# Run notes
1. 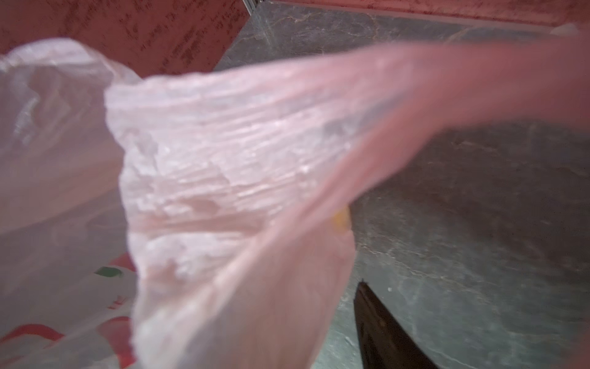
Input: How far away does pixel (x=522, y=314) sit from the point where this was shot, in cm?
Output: 19 cm
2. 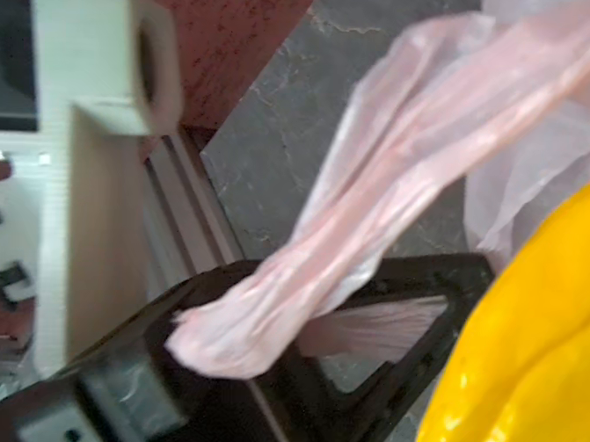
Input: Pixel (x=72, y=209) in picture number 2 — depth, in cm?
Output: 16 cm
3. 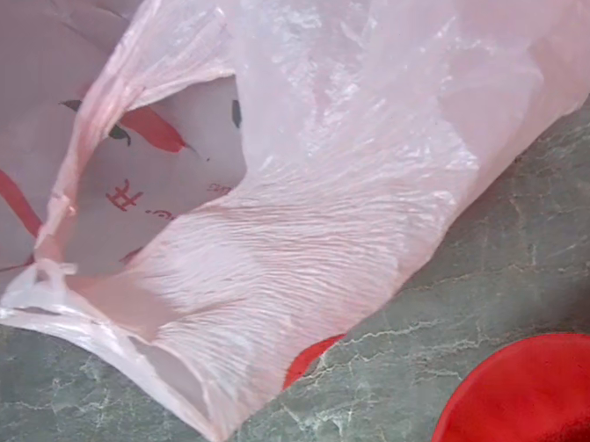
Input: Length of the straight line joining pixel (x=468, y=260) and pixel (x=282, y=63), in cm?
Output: 12 cm
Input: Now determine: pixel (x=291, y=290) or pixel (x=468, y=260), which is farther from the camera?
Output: pixel (x=468, y=260)
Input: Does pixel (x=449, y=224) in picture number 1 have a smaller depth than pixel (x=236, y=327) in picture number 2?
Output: nope
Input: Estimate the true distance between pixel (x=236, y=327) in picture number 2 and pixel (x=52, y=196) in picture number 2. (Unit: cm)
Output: 7 cm
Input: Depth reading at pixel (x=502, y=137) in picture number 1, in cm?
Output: 23 cm
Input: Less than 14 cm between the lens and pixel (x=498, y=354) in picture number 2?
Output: yep
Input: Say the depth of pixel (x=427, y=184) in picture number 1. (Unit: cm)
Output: 25 cm
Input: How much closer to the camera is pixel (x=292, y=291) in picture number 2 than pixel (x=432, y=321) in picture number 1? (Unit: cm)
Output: 10 cm
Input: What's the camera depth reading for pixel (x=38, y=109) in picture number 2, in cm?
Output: 16 cm
